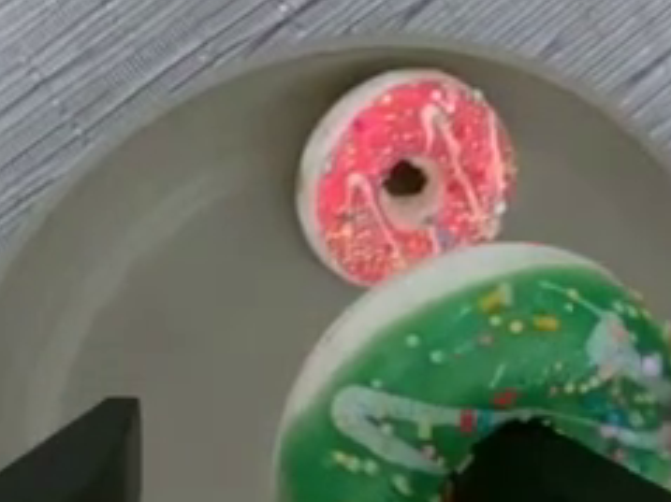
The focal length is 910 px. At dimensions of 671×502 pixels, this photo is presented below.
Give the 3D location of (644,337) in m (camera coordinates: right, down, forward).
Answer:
(0.034, 0.010, 0.106)

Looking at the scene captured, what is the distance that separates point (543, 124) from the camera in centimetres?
23.8

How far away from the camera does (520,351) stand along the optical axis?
0.330 feet

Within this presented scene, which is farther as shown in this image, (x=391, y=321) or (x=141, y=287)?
(x=141, y=287)

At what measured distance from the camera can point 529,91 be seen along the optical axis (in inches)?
9.29

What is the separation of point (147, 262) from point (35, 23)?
5.8 cm

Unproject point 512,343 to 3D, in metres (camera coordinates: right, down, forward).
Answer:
(0.019, 0.010, 0.100)

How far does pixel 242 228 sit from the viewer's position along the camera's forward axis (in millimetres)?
206

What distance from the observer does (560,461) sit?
8.8cm

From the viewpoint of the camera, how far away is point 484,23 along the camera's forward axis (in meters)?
0.236

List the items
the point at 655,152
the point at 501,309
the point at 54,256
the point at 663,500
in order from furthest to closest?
the point at 655,152 → the point at 54,256 → the point at 501,309 → the point at 663,500

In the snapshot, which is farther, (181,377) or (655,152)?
(655,152)

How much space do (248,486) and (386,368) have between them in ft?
0.389

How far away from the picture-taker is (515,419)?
99 millimetres

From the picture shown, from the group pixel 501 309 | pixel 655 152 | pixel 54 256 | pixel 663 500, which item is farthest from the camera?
pixel 655 152

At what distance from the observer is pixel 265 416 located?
0.692 feet

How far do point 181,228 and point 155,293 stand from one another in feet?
0.052

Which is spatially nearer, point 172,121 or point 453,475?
point 453,475

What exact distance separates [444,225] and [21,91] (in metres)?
0.099

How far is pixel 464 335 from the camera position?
10.0cm

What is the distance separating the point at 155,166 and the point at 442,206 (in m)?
0.065

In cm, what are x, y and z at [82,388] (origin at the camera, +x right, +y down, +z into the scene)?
(-5.6, 3.1, 19.7)
